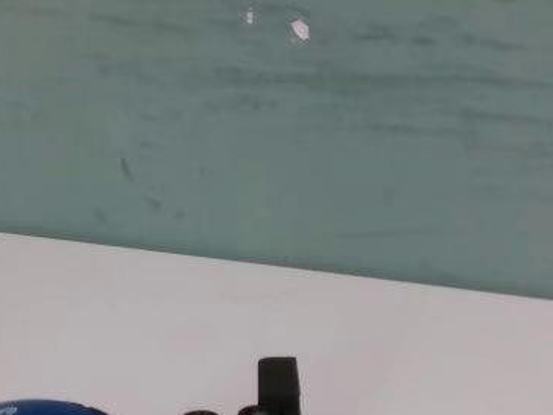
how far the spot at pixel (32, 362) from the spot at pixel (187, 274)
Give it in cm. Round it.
About 11 centimetres.

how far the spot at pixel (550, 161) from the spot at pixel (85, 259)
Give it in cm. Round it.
About 25 centimetres.

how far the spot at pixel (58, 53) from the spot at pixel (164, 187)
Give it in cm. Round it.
About 9 centimetres.

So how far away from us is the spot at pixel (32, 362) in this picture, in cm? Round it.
About 40 centimetres.

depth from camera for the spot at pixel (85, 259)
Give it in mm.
About 504 millimetres.

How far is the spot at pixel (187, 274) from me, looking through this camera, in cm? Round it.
About 48 centimetres.

